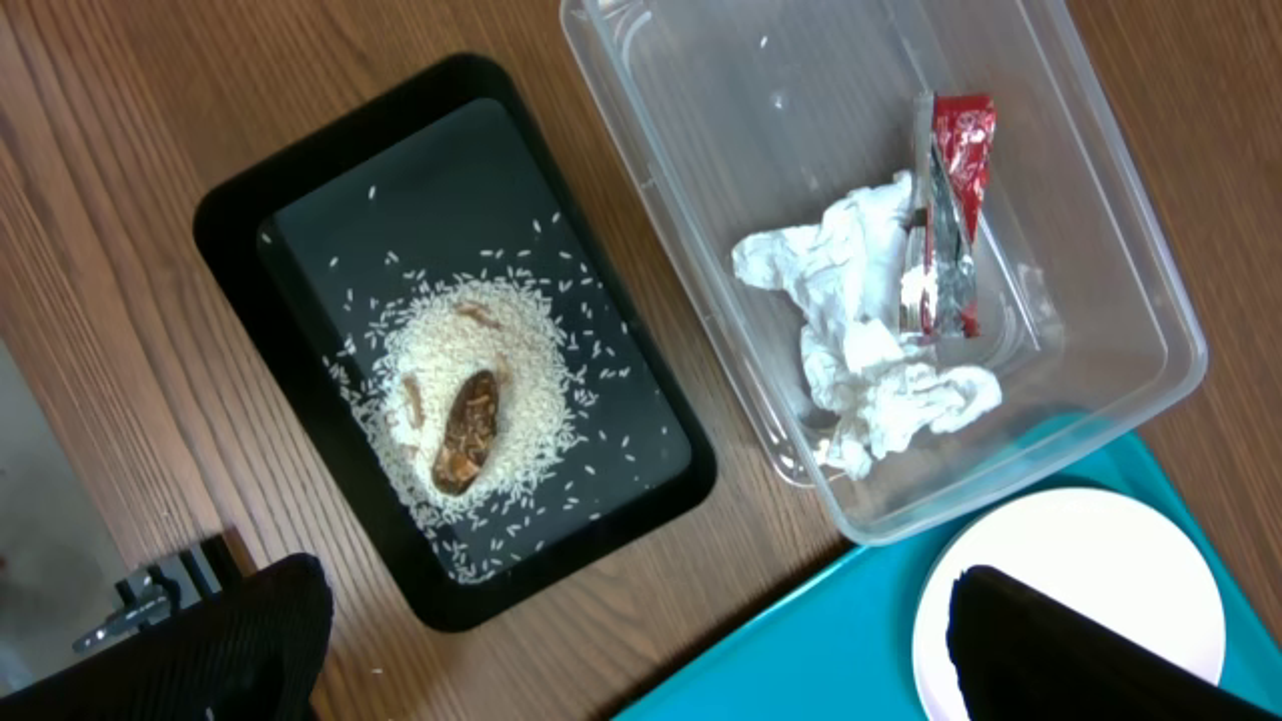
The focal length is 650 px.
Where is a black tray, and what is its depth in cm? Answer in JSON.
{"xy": [437, 147], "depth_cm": 36.8}
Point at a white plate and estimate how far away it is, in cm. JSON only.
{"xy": [1078, 541], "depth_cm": 39.3}
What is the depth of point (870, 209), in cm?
33.1
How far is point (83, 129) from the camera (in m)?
0.36
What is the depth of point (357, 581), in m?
0.39
